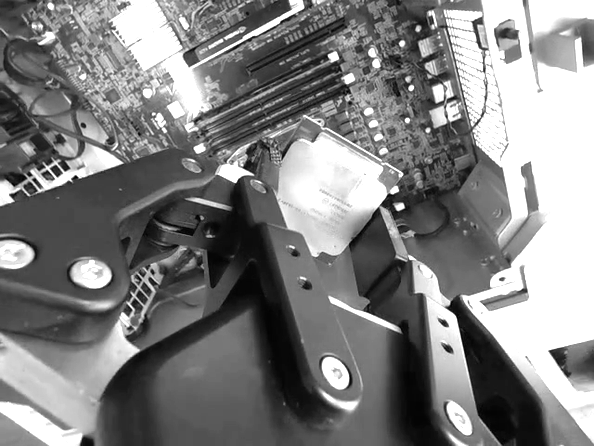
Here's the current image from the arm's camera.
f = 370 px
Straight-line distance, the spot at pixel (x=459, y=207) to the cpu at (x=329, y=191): 229mm.
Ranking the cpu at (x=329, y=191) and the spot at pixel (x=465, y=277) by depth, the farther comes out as the spot at pixel (x=465, y=277).
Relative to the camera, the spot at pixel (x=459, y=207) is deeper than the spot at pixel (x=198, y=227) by 226mm.
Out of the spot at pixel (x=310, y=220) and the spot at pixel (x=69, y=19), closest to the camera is the spot at pixel (x=310, y=220).
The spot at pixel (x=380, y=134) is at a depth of 338mm.
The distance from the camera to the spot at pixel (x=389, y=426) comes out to 69mm.
